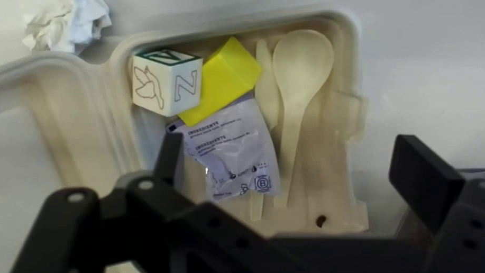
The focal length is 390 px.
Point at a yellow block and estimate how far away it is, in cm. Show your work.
Location: (226, 81)
Opposite edges: (180, 118), (250, 55)
Span in the image = sqrt((250 - 180)^2 + (118 - 55)^2) = 94 px
Real span ≈ 6.1 cm
Distance from the camera = focal length * real span / span in the image = 390 * 6.1 / 94 = 25.3 cm
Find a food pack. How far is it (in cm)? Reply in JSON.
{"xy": [321, 153], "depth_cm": 27.5}
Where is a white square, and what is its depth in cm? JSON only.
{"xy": [167, 84], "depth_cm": 21.6}
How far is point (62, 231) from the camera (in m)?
0.093
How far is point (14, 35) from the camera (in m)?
0.245
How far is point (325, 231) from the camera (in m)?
0.303
